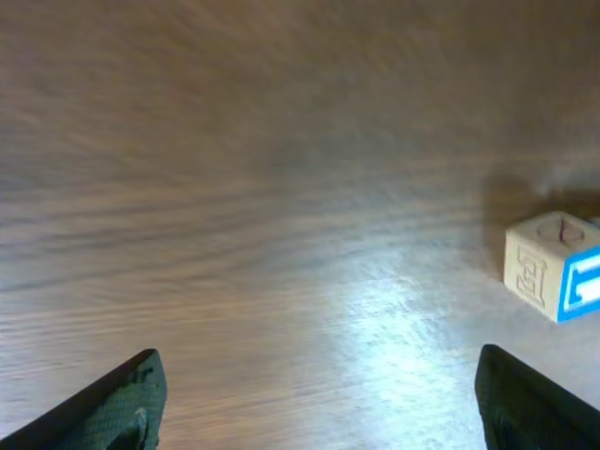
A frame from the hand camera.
how far forward must the claw go to be level with the pale block at (563,273)
Give it in cm.

6cm

How far does the pale block at (563,273) sit to either side of the jaws (cm)?

Right 9cm

